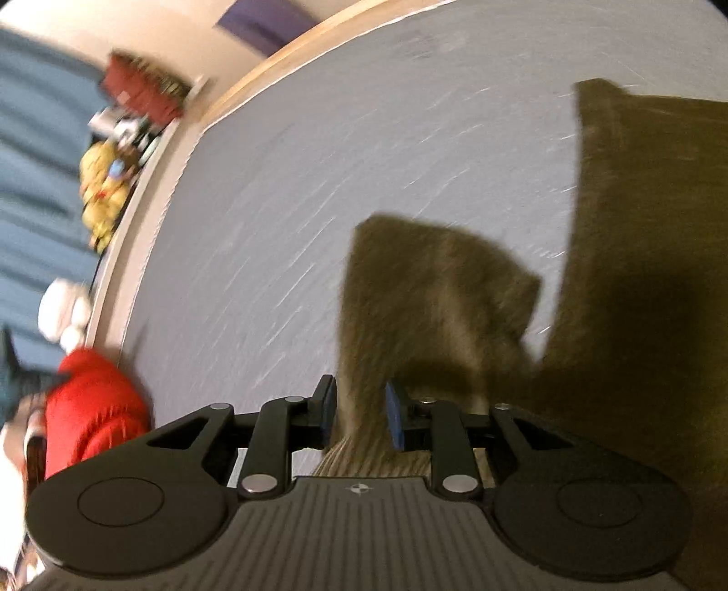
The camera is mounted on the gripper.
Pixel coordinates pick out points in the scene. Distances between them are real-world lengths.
The distance of the spot at (128,207) from the spot at (117,269) is about 21.4 cm.
Of the spot at (228,72) and the spot at (602,397), the one sitting further away is the spot at (228,72).
The camera sees the spot at (117,269) at a depth of 94.6 cm.
